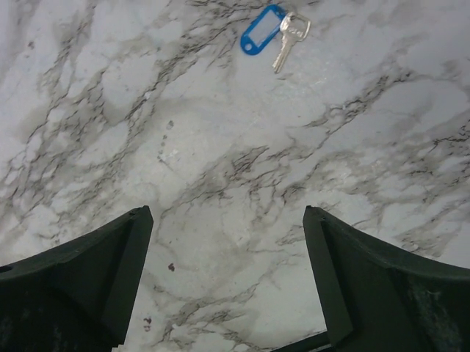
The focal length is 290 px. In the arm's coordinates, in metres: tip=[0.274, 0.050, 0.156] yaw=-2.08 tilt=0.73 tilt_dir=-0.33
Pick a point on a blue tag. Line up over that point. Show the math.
Blue tag: at (263, 29)
Spot straight below the gripper: (254, 175)
Gap right in the picture ≈ 0.009 m
Gap up in the picture ≈ 0.134 m
Picture right, in the arm's axes = (cos(yaw), sin(yaw)) = (cos(-2.08), sin(-2.08)) = (-0.487, -0.873)
Picture up, in the arm's axes = (-sin(yaw), cos(yaw)) = (0.873, -0.487)
Move = gap right · picture right + gap up · picture up = 0.009 · (-0.487, -0.873) + 0.134 · (0.873, -0.487) = (0.113, -0.073) m
New position = tip + move = (0.274, 0.050) + (0.113, -0.073) = (0.387, -0.023) m
Distance to move = √(0.113² + (-0.073)²) = 0.135 m
Lined up before the move (within 0.02 m)? 0.135 ≥ 0.02, so no
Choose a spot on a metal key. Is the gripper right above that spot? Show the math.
Metal key: at (292, 34)
Spot straight below the gripper: (254, 175)
Gap right in the picture ≈ 0.035 m
Gap up in the picture ≈ 0.130 m
Picture right, in the arm's axes = (cos(yaw), sin(yaw)) = (cos(-2.08), sin(-2.08)) = (-0.487, -0.873)
Picture up, in the arm's axes = (-sin(yaw), cos(yaw)) = (0.873, -0.487)
Move = gap right · picture right + gap up · picture up = 0.035 · (-0.487, -0.873) + 0.130 · (0.873, -0.487) = (0.096, -0.094) m
New position = tip + move = (0.274, 0.050) + (0.096, -0.094) = (0.370, -0.044) m
Distance to move = √(0.096² + (-0.094)²) = 0.134 m
Lined up (within 0.02 m)? 0.134 ≥ 0.02, so no
